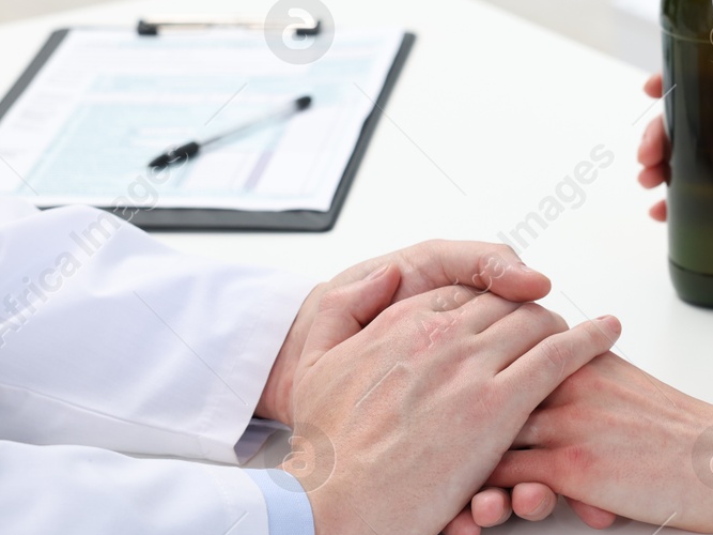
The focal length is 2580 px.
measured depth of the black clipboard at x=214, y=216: 131 centimeters
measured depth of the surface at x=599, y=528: 107 centimeters
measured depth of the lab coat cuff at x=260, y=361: 116 centimeters
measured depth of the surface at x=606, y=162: 134 centimeters
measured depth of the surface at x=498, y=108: 141 centimeters
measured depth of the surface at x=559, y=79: 145 centimeters
